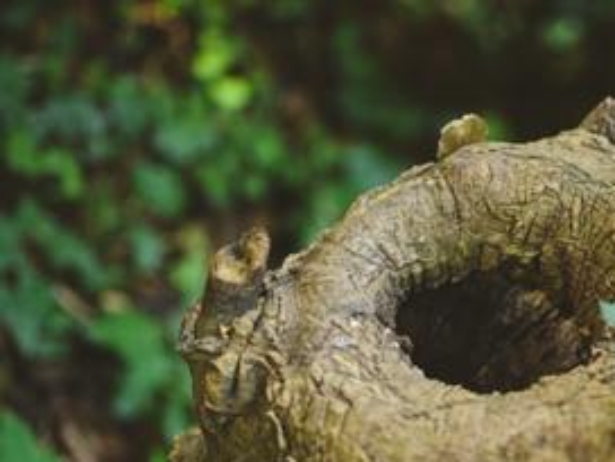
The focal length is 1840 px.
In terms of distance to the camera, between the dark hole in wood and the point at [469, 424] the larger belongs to the dark hole in wood.
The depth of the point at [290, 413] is 0.62 meters.
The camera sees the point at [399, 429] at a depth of 0.61 meters.
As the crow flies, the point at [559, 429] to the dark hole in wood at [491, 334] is 0.14 meters.
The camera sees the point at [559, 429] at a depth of 0.59 meters.
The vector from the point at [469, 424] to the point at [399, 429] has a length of 0.02 meters.
